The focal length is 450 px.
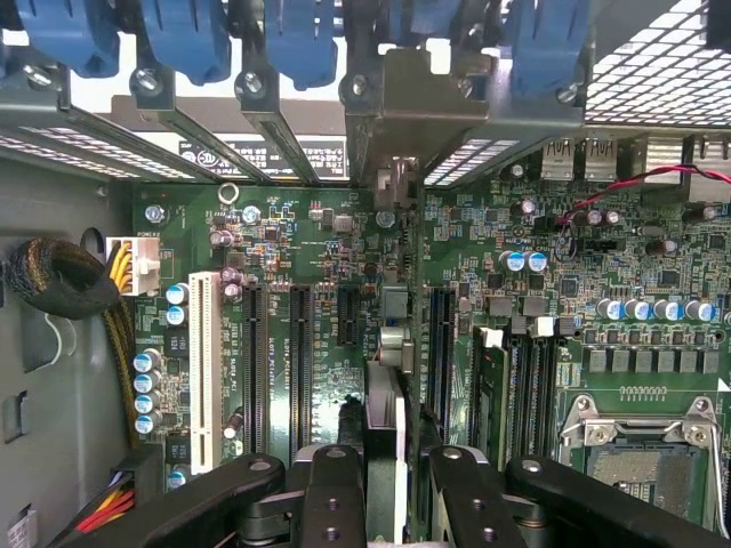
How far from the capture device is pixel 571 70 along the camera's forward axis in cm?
7.8

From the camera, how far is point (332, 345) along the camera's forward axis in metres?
0.201

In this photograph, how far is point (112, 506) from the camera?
0.561ft

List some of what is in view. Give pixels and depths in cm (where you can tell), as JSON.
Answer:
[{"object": "blue slot clips", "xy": [303, 40], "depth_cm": 7.5}, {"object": "white connector", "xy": [206, 367], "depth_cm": 19.0}, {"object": "gpu", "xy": [386, 393]}, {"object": "processor socket", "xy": [640, 456], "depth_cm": 20.5}, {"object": "black expansion connectors", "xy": [300, 354], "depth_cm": 20.0}]

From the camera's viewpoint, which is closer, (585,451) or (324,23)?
(324,23)

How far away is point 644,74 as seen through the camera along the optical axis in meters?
0.114

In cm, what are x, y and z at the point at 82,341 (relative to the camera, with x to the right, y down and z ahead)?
(-11.0, 2.4, 17.3)

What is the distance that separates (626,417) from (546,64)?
18.6 centimetres

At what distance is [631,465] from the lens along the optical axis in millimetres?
206

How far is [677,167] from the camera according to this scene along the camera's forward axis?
6.34 inches

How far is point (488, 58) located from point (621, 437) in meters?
0.192

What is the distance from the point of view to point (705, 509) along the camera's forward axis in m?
0.208

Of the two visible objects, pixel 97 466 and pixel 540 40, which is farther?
pixel 97 466

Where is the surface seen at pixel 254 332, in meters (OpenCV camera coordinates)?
(-0.049, 0.024, 0.198)

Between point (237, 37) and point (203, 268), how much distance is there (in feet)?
0.431

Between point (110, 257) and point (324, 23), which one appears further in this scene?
point (110, 257)

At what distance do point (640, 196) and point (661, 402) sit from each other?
0.095m

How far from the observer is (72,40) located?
0.075 metres
